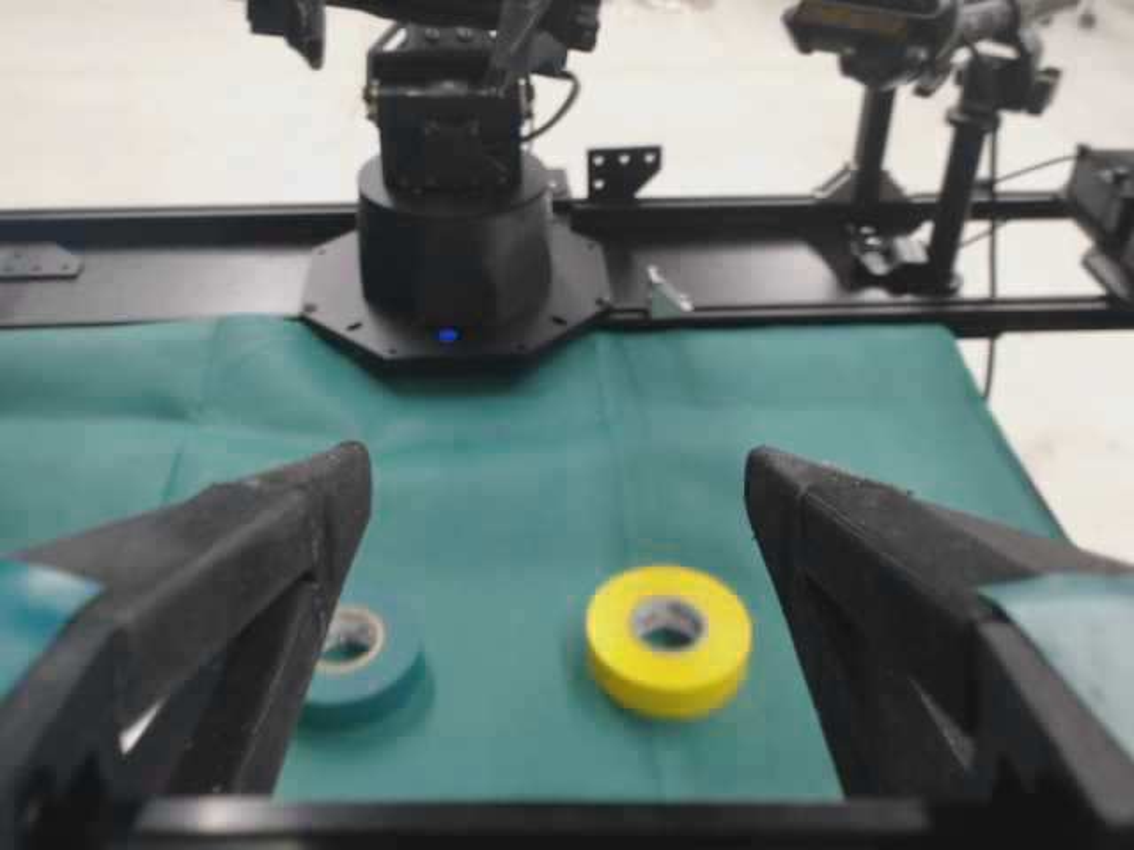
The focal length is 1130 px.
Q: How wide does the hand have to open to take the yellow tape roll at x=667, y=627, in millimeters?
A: That'd be about 75 mm.
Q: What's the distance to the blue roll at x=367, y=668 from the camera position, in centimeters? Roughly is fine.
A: 50 cm.
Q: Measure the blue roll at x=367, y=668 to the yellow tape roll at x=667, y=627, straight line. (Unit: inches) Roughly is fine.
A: About 6 in apart.
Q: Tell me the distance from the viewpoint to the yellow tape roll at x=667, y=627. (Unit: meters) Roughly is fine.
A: That's 0.53 m.
